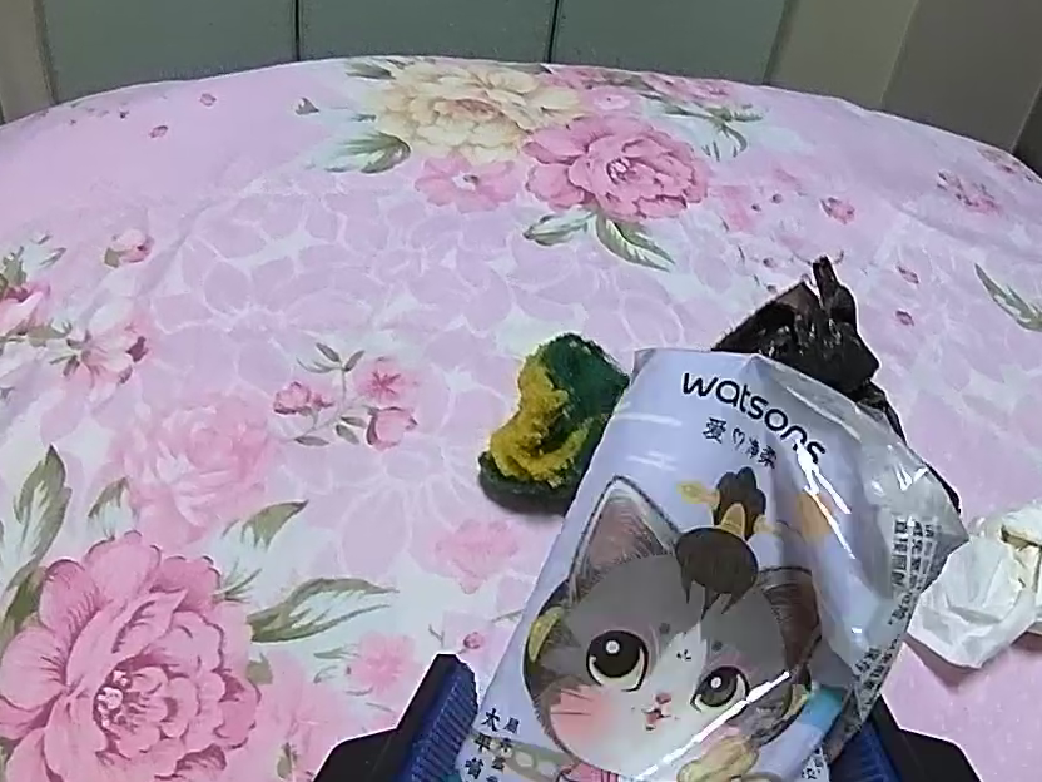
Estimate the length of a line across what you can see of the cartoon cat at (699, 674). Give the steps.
Real span ≈ 3.5 cm
Opposite edges: (526, 674), (807, 674)
Span in pixels = 807 − 526 = 281 px
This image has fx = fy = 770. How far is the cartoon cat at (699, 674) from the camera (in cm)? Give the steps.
Depth = focal length × real span / span in pixels = 770 × 3.5 / 281 = 9.6 cm
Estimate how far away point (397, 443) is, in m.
0.20
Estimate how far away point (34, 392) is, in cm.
18.4
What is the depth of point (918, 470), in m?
0.10
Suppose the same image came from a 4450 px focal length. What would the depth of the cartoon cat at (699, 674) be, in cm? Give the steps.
Depth = focal length × real span / span in pixels = 4450 × 3.5 / 281 = 55.4 cm
